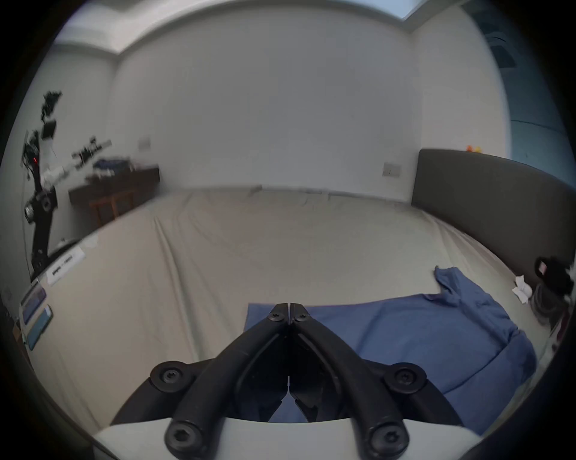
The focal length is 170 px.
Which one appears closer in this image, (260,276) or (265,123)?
(260,276)

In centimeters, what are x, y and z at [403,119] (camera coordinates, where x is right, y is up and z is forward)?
(91.8, 89.3, 97.1)

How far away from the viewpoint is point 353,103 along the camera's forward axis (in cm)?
97.0

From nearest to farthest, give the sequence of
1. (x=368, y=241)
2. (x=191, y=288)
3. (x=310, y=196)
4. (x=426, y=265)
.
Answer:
(x=191, y=288) < (x=426, y=265) < (x=368, y=241) < (x=310, y=196)

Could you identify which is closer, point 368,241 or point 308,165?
point 368,241

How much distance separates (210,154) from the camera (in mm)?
1157

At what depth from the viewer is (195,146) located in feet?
3.68

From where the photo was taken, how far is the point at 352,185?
1230 mm

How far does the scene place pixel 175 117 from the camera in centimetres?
101.0

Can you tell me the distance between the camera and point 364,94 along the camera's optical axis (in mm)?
926

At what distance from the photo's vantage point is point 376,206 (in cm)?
99.0

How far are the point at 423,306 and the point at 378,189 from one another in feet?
3.84

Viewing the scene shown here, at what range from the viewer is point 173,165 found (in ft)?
3.87

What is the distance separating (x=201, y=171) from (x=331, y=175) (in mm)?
1024

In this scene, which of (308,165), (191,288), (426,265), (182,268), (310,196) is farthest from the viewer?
(308,165)

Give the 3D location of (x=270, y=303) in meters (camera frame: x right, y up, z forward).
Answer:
(-0.032, -0.132, 0.290)

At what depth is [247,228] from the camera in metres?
0.58

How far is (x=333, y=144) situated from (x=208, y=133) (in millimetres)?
956

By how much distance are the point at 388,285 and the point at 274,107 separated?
125.8cm

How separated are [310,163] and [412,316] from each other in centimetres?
114.3

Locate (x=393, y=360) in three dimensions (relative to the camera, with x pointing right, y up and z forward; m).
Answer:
(0.161, -0.198, 0.178)

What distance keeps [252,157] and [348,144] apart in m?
0.71

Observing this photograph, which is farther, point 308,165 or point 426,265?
point 308,165
